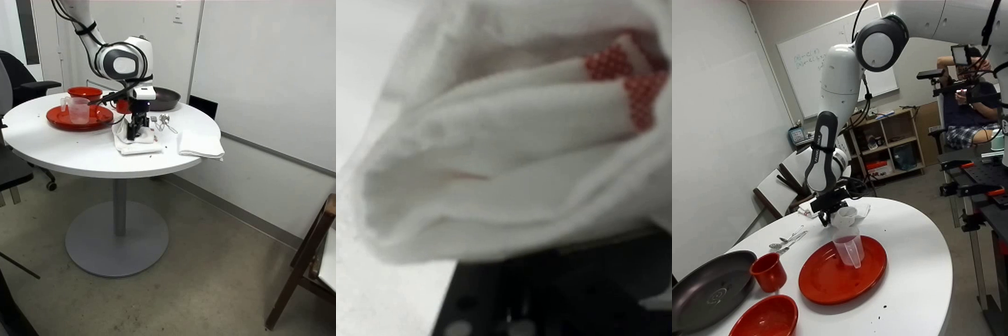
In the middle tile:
How far away from the viewer does the towel at (533,123) sit? (Unit: centimeters) Digits only.
=> 12.6
I'm trying to figure out if the spot at (611,97) or the spot at (594,294) is closer to the camera. Which?
=> spot at (594,294)
Looking at this photo, what's the depth of the spot at (622,52)? (Unit: centimeters) Digits only.
=> 11.8
What's the difference between how far the spot at (395,98) is and how far the spot at (585,176) is from the camera? (Unit: centimeters) Digits only.
=> 2.5
Has the spot at (618,104) got more than 5 cm of space between it and the camera?
=> Yes.
How far does the spot at (554,268) lie from the point of view of this shot? (Unit: centimeters) Digits only.
=> 11.3
Can you estimate how far the spot at (618,104) is from the towel at (533,123)? (Unit: centimeters) Digits only.
=> 2.6
